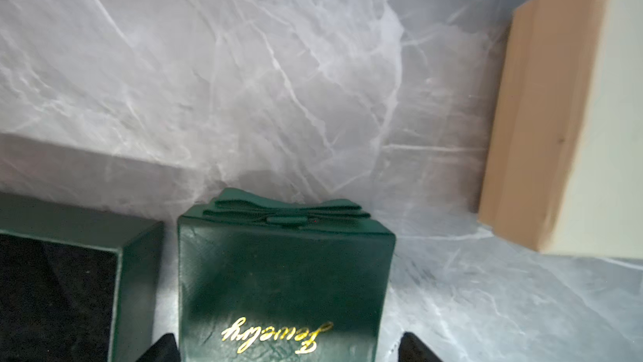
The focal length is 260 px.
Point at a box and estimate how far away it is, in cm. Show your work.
Location: (284, 269)
Edge pixels: (180, 303), (381, 312)
Size in the image = sqrt((381 - 180)^2 + (312 - 303)^2) = 201 px
Real size: about 8.0 cm
Distance from the camera = focal length * real size / size in the image = 260 * 8.0 / 201 = 10.3 cm
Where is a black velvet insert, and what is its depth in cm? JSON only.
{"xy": [20, 297], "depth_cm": 9.8}
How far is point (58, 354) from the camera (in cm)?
10.5
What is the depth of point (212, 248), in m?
0.099
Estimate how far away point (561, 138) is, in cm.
8.2
